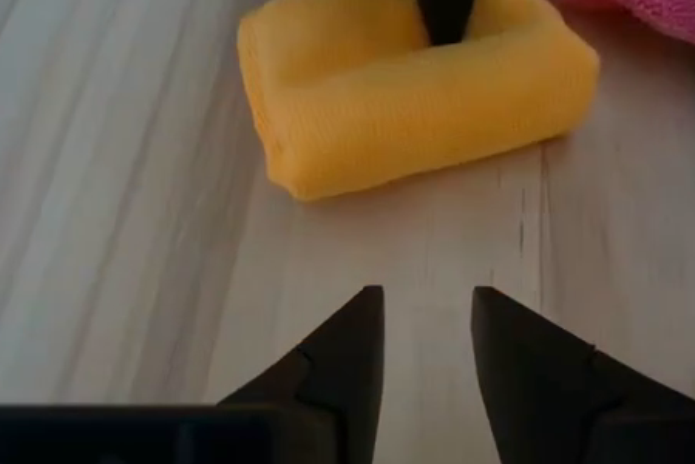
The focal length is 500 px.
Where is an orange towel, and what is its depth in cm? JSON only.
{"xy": [382, 107], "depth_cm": 15.9}
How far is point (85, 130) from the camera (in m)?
0.208
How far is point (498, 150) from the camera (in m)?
0.179
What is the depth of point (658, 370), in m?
0.153
